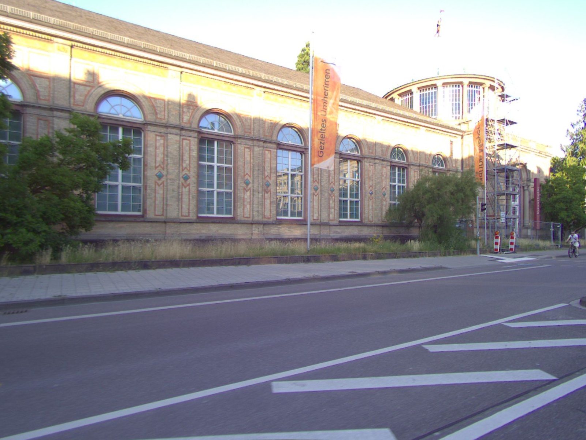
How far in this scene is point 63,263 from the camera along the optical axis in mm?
11183

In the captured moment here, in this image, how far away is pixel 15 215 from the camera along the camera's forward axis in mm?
10560

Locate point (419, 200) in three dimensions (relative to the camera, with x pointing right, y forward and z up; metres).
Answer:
(8.20, 23.45, 1.22)

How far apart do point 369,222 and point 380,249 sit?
25.3ft

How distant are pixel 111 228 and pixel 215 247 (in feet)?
20.6

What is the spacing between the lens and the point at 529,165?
38357 millimetres

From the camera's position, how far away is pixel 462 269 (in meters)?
14.3

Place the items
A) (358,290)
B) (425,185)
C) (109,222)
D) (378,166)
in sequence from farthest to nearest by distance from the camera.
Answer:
(378,166), (425,185), (109,222), (358,290)

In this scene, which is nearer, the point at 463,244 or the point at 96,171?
the point at 96,171

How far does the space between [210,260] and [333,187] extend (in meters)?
12.8

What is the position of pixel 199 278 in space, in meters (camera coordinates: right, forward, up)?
(-2.71, 10.36, -1.63)

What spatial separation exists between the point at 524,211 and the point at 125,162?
3756 centimetres

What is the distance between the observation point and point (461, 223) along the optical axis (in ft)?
82.9

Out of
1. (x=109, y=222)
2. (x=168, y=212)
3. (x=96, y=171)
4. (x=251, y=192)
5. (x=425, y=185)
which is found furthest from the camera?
(x=425, y=185)

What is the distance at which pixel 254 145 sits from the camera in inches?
835

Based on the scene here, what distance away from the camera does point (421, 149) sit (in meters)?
29.4

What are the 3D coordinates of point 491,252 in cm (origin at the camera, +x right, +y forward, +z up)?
(1215, 2215, -193)

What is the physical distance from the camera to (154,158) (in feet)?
59.8

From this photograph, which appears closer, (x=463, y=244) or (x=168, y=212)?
(x=168, y=212)

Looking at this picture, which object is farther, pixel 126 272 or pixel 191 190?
pixel 191 190

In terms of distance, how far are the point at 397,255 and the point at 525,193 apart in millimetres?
25641

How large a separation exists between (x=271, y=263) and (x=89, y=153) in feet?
24.7

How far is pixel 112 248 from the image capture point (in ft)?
41.0
